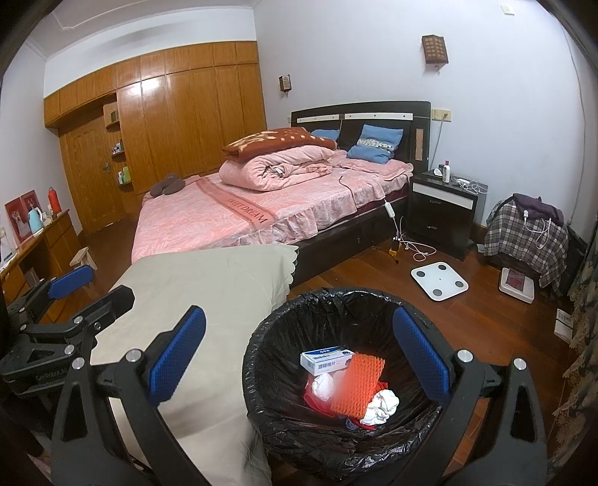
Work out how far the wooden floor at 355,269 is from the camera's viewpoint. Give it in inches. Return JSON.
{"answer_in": 53.3}

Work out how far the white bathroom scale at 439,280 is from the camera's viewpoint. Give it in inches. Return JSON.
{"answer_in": 44.1}

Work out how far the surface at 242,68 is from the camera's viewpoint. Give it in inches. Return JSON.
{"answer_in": 108.4}

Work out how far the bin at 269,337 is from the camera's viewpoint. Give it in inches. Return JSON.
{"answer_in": 14.5}

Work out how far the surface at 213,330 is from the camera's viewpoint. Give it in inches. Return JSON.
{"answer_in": 16.5}

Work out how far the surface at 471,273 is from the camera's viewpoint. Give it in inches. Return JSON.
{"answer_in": 44.6}

